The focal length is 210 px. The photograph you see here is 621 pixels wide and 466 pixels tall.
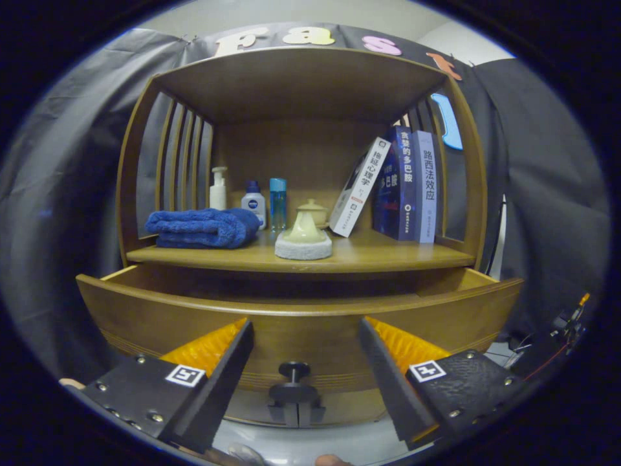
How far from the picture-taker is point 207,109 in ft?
1.348

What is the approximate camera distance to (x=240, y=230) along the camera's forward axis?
30.1 centimetres

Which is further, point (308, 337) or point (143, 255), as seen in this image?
point (143, 255)

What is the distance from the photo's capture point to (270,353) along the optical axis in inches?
5.46

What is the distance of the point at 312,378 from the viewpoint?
142mm

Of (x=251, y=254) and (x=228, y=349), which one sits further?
(x=251, y=254)

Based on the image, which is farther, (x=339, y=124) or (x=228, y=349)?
(x=339, y=124)

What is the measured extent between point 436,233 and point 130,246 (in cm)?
54.0

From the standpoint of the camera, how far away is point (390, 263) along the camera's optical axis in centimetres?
24.4

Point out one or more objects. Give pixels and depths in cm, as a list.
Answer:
- drawer [301, 316]: 13.7 cm

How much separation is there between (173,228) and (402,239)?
40.7 centimetres

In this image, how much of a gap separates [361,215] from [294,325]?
0.482 meters

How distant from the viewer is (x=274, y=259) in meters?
0.256

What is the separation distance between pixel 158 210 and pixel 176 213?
6.8 centimetres

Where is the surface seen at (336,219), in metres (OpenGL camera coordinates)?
(0.055, 0.034, -0.440)

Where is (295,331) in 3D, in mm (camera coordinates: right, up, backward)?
(-10, -82, -138)

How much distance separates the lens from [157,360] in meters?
0.062

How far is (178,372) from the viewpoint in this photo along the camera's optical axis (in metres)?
0.058
